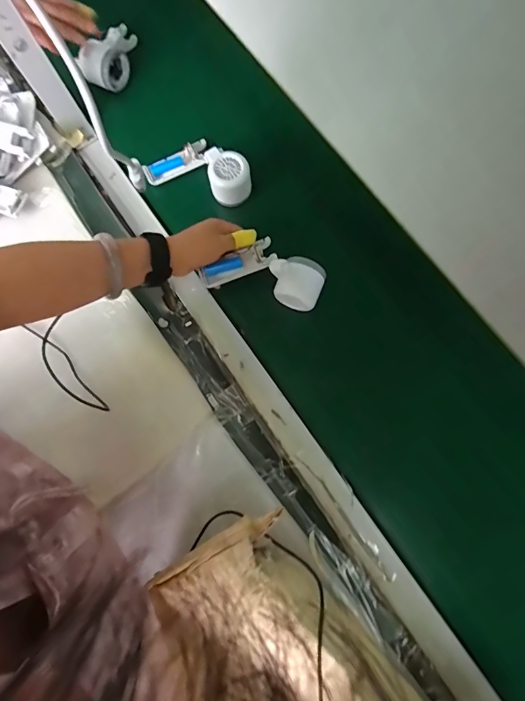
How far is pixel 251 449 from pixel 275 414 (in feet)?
0.18

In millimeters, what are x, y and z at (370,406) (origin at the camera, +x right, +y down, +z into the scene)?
(218, 113, 813)

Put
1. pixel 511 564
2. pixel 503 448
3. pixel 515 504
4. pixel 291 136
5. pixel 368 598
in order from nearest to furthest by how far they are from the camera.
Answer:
pixel 368 598
pixel 511 564
pixel 515 504
pixel 503 448
pixel 291 136

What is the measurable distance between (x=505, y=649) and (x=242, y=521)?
35.9cm

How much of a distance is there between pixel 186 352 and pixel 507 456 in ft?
1.75

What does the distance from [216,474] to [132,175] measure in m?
0.39

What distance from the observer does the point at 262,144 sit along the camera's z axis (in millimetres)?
734

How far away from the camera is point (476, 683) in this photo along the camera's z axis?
455 millimetres

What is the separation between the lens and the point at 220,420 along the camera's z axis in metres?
0.54

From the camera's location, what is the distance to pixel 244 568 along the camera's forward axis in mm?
383

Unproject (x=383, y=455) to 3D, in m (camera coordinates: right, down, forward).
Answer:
(0.231, 0.200, 0.769)

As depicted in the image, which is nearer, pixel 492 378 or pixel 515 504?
pixel 515 504

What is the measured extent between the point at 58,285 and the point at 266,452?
0.32m

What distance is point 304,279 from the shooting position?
53.6 cm

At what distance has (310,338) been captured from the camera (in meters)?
0.64

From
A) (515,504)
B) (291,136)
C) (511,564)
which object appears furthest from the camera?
(291,136)

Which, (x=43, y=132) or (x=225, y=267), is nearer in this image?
(x=225, y=267)

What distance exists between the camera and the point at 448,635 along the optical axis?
1.673ft

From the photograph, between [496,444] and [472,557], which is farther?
[496,444]

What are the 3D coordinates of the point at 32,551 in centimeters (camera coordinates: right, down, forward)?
(-14.9, 13.0, 26.2)

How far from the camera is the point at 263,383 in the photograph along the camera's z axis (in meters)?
0.55

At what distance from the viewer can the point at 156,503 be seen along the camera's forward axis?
51.9 cm

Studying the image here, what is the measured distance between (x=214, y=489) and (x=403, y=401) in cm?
44.6
